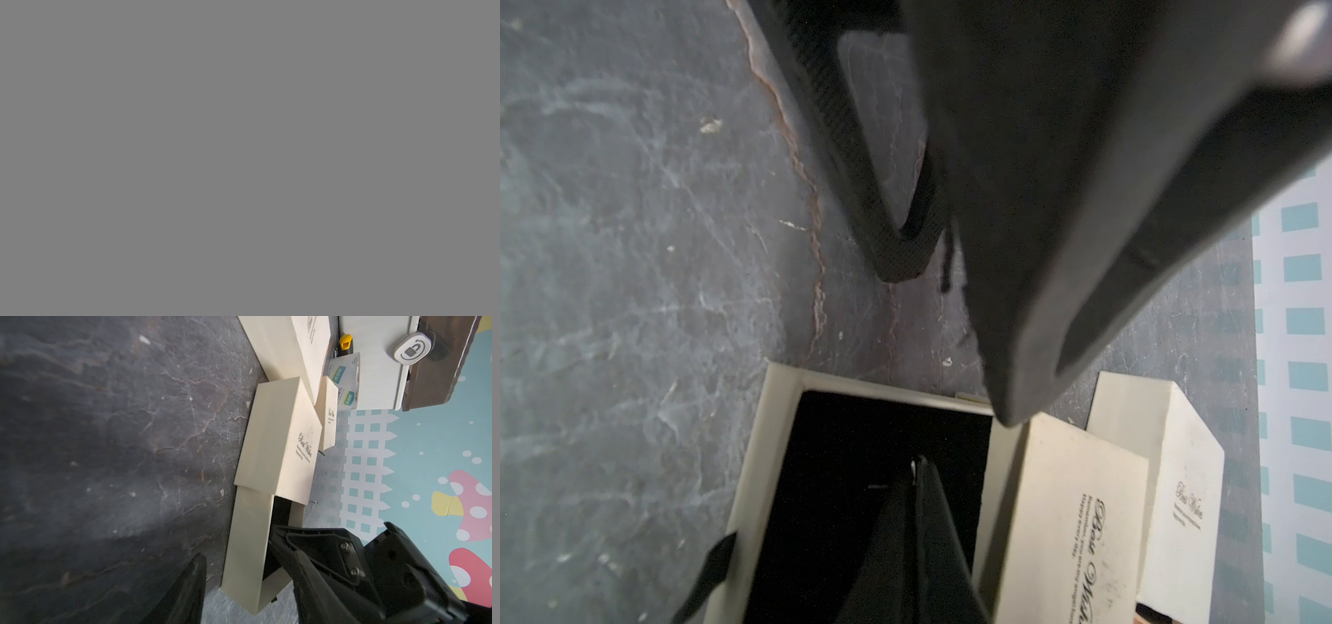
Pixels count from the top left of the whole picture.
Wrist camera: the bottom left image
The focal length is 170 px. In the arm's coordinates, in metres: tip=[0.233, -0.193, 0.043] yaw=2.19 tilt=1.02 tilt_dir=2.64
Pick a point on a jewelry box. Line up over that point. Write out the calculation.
Jewelry box: at (276, 442)
Going straight down, the gripper lands at: (209, 545)
Offset right in the picture ~ 0.038 m
Offset up in the picture ~ 0.062 m
Picture right, in the arm's axes = (cos(yaw), sin(yaw)) = (cos(2.19), sin(2.19)) = (-0.580, 0.814)
Picture up, in the arm's axes = (-sin(yaw), cos(yaw)) = (-0.814, -0.580)
Move = offset right * picture right + offset up * picture up = 0.038 * (-0.580, 0.814) + 0.062 * (-0.814, -0.580) = (-0.073, -0.005) m
New position = tip + move = (0.233, -0.193) + (-0.073, -0.005) = (0.160, -0.198) m
Distance to move = sqrt((-0.073)**2 + (-0.005)**2) = 0.073 m
Lined up to begin with (within 0.02 m)? 0.073 >= 0.02, so no
